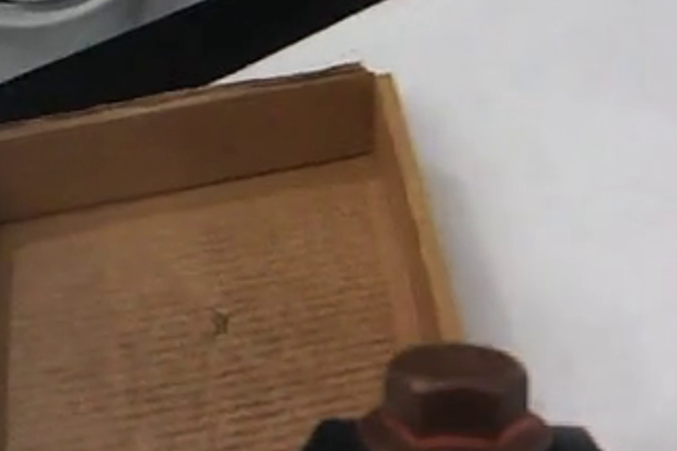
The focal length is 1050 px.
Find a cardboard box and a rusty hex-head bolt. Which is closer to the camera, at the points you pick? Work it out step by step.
Cardboard box: pixel (145, 288), depth ≈ 35.0 cm
Rusty hex-head bolt: pixel (452, 420), depth ≈ 10.5 cm
Comparison: 10.5 < 35.0
Closer to the camera: rusty hex-head bolt
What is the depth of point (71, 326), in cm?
34.2
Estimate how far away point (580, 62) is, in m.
0.397
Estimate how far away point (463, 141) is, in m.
0.379
